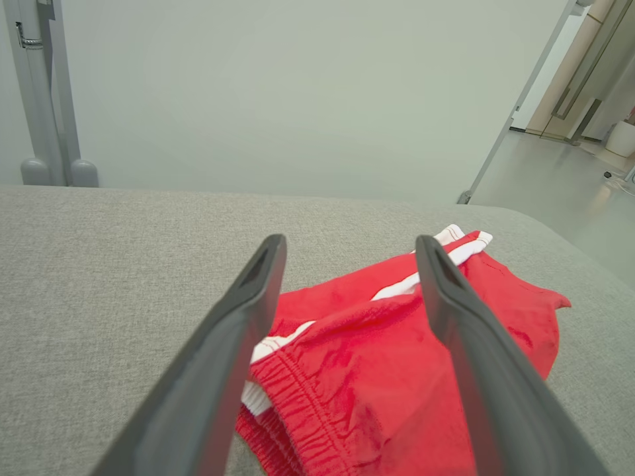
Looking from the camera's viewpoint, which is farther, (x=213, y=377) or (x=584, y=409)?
(x=584, y=409)

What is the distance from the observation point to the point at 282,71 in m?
0.555

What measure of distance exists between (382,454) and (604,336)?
313mm

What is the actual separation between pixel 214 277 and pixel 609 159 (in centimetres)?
427.3

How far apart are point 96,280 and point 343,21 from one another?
541 millimetres

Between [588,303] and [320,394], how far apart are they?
36.5 centimetres

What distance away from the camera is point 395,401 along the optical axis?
145mm

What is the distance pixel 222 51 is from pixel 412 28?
0.343 metres

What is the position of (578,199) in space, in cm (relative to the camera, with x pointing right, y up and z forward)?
(172.2, 25.0, 197.8)

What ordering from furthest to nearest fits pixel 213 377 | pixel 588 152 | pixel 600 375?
1. pixel 588 152
2. pixel 600 375
3. pixel 213 377

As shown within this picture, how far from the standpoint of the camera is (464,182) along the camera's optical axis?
2.810 feet

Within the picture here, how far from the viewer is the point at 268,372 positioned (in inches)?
5.73

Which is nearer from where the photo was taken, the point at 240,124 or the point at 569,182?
the point at 240,124

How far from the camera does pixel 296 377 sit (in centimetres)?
14.5

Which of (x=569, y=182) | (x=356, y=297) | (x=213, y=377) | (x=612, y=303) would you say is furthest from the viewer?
(x=569, y=182)

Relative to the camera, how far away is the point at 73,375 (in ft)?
0.549

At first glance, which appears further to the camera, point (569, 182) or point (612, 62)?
point (612, 62)

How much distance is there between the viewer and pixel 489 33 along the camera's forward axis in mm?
611

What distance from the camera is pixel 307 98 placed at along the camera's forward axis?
0.598m

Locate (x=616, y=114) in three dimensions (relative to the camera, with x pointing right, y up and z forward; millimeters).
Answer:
(3331, 1378, 3232)

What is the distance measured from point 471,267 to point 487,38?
57.8 cm

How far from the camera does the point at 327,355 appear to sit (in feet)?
0.532

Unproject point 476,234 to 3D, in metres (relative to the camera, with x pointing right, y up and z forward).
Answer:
(0.172, 0.004, 0.337)
